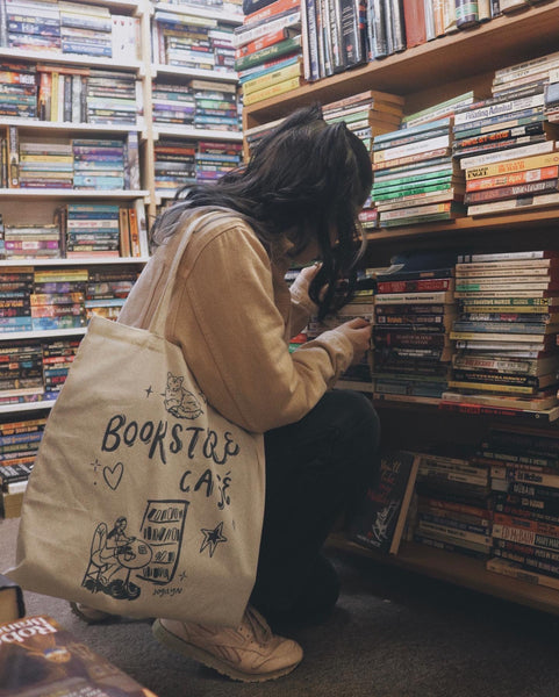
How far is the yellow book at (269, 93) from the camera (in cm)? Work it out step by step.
Endpoints: (242, 100), (302, 81)
Real size: about 15.2 cm
Size in pixels = sqrt((302 - 242)^2 + (100 - 81)^2) = 63 px
Focal length: about 670 px
Depth = focal length * real size / size in pixels = 670 * 15.2 / 63 = 161.7 cm
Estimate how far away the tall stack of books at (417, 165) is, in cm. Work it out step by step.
Endpoints: (419, 124), (419, 224)
Real size: about 20.0 cm
Size in pixels = 224 - 124 = 100 px
Depth = focal length * real size / size in pixels = 670 * 20.0 / 100 = 134.0 cm
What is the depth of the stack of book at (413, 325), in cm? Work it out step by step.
Endpoints: (417, 253), (414, 397)
Real size: about 29.7 cm
Size in pixels = sqrt((417 - 414)^2 + (397 - 253)^2) = 144 px
Depth = focal length * real size / size in pixels = 670 * 29.7 / 144 = 138.2 cm
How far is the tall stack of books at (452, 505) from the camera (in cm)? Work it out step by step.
Endpoints: (452, 457), (452, 550)
Real size: about 19.7 cm
Size in pixels = 550 - 457 = 93 px
Depth = focal length * real size / size in pixels = 670 * 19.7 / 93 = 141.9 cm
